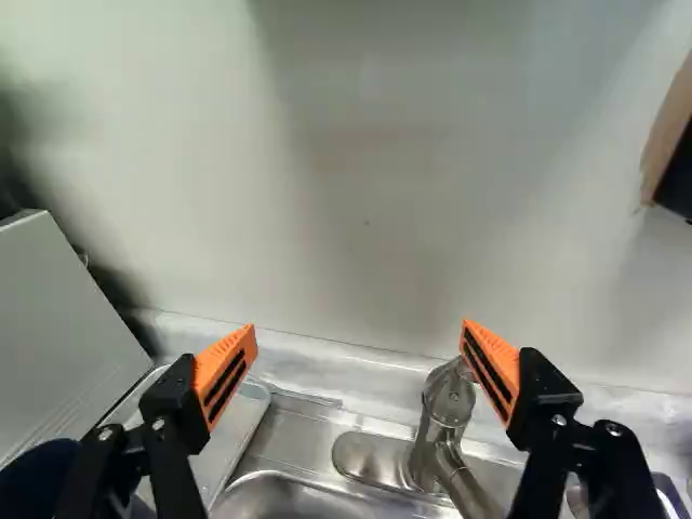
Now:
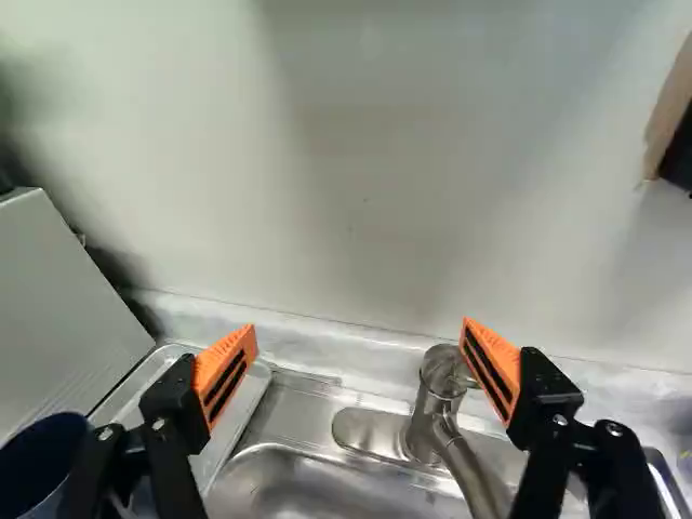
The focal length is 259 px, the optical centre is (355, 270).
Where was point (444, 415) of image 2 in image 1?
[448, 443]
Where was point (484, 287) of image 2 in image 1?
[486, 309]
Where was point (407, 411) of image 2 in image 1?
[409, 436]
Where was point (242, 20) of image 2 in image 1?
[250, 54]
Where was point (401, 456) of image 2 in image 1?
[404, 485]
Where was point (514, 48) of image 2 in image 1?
[511, 83]
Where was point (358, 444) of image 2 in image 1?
[359, 472]
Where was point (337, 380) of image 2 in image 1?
[338, 402]
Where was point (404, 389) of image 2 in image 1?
[407, 414]
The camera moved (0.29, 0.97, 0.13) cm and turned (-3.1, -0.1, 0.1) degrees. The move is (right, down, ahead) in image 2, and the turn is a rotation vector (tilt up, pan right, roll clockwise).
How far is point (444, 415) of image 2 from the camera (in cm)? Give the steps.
Same point in image 1: (448, 443)
Lens distortion: small
Without the rotation = (448, 443) rotated by (3.1, 0.1, -0.1) degrees = (446, 423)
Parallax in y = 423 - 415 = 8 px, too small to triangulate
Depth by eye ≈ 25.9 cm
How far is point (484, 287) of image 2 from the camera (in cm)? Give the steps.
Same point in image 1: (486, 309)
Lens distortion: small
Without the rotation = (486, 309) rotated by (3.1, 0.1, -0.1) degrees = (486, 295)
Parallax in y = 295 - 287 = 8 px, too small to triangulate
Depth by eye ≈ 31.4 cm
